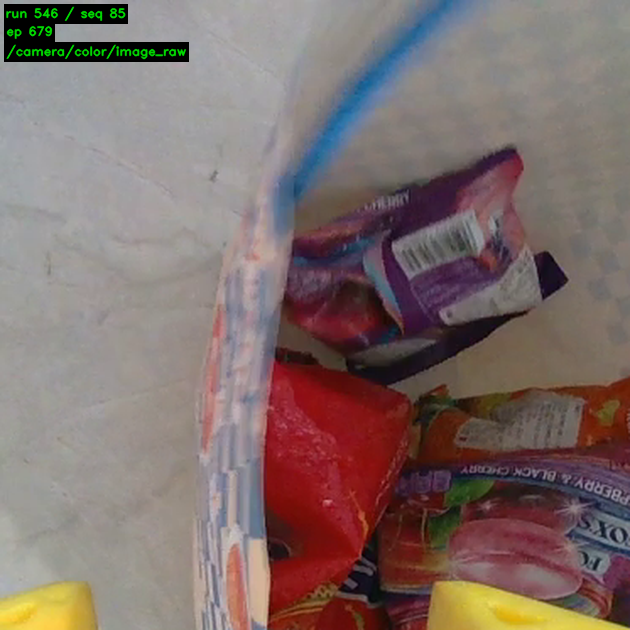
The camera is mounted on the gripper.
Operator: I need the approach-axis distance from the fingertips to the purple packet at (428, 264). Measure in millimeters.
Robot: Roughly 203 millimeters.
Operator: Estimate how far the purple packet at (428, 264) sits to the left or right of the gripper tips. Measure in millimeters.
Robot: Right: 72 millimeters.
